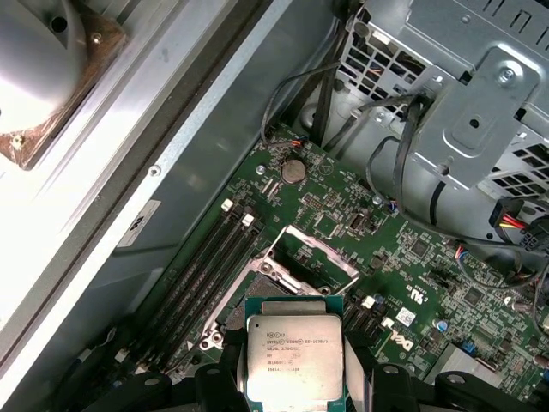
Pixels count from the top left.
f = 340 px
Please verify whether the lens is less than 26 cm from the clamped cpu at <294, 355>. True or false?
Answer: True.
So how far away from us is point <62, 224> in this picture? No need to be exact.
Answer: Maybe 31 cm.
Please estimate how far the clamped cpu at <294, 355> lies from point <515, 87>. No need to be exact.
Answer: It's about 20 cm.
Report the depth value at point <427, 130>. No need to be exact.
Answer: That's 21 cm.
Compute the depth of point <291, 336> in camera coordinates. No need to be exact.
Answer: Close to 15 cm.
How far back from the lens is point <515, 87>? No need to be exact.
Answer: Looks like 20 cm.
